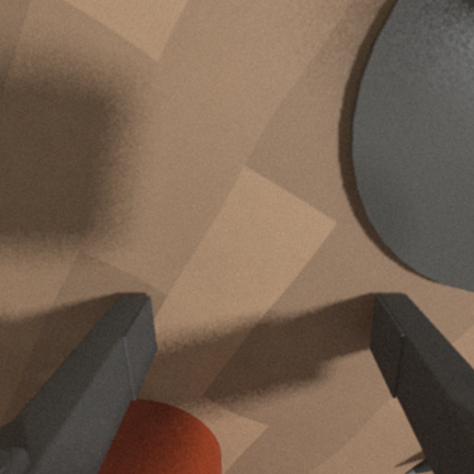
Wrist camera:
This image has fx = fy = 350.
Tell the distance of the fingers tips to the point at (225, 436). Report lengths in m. Something like 0.061 metres.
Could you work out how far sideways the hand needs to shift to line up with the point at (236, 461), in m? Looks like 0.011 metres left.
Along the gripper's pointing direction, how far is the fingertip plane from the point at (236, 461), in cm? I'd say 1.2 centimetres.
